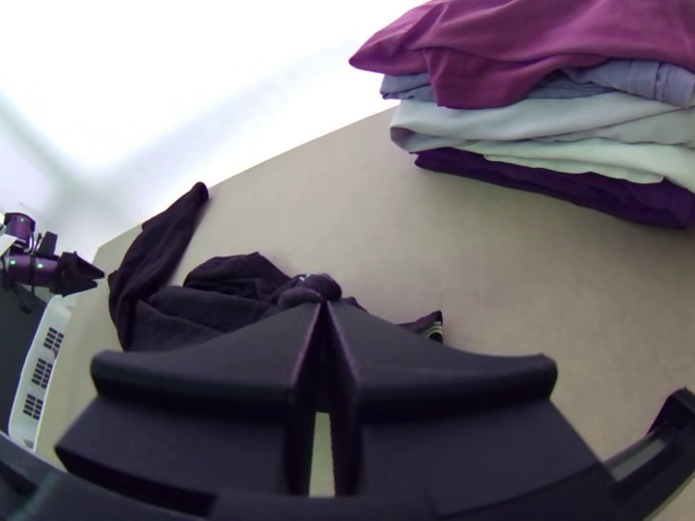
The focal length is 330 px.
**How far back from the lens is the spot at (461, 257)?
A) 273 millimetres
B) 117 millimetres
C) 179 millimetres**
A) 273 millimetres

**Quick one: depth of the spot at (76, 38)?
A) 324 millimetres
B) 564 millimetres
C) 107 millimetres
D) 186 millimetres**
A) 324 millimetres

**I'm trying to figure out if the spot at (107, 98) or the spot at (413, 175) is closer to the camera. Which?
A) the spot at (413, 175)
B) the spot at (107, 98)**
A) the spot at (413, 175)

**The spot at (416, 272) or the spot at (372, 81): which one is farther away from the camera?
A) the spot at (416, 272)
B) the spot at (372, 81)**
B) the spot at (372, 81)

